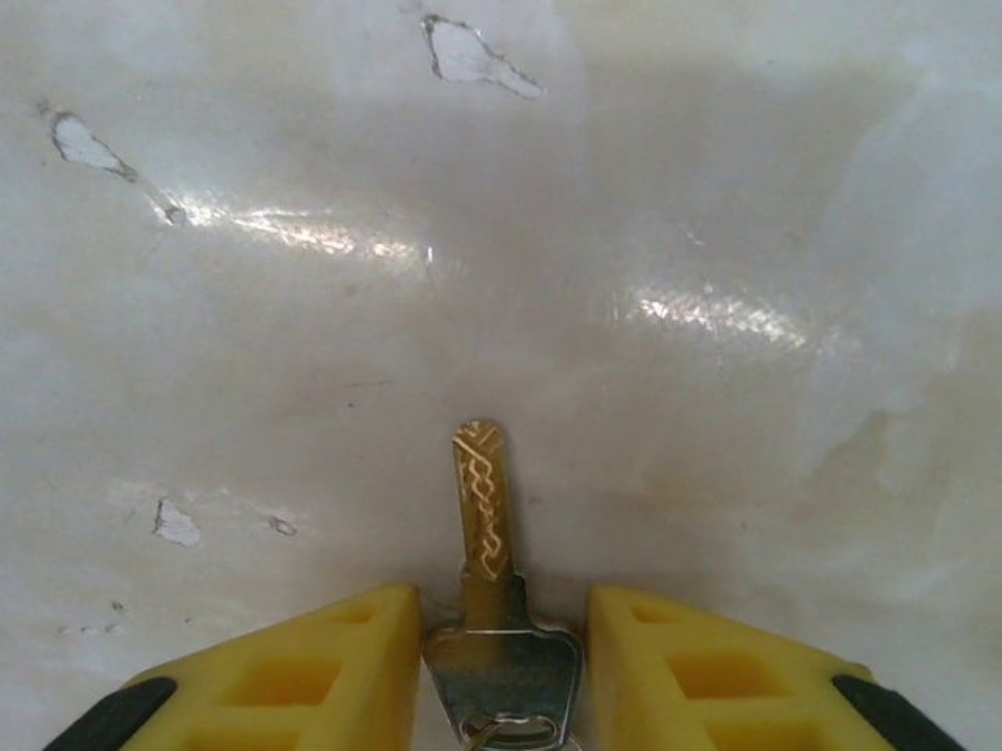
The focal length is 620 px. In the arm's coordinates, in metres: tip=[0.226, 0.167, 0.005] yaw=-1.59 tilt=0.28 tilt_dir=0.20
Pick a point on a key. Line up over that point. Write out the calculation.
Key: at (506, 673)
Spot straight below the gripper: (505, 614)
Gap right in the picture ≈ 0.000 m
Gap up in the picture ≈ -0.007 m
Picture right, in the arm's axes = (cos(yaw), sin(yaw)) = (cos(-1.59), sin(-1.59)) = (-0.019, -1.000)
Picture up, in the arm's axes = (-sin(yaw), cos(yaw)) = (1.000, -0.019)
Move = gap right × picture right + gap up × picture up = 0.000 × (-0.019, -1.000) + (-0.007) × (1.000, -0.019) = (-0.007, 0.000) m
New position = tip + move = (0.226, 0.167) + (-0.007, 0.000) = (0.219, 0.167) m
Length of the move = √((-0.007)² + 0.000²) = 0.007 m
Lined up to begin with (within 0.02 m)? 0.007 < 0.02, so yes
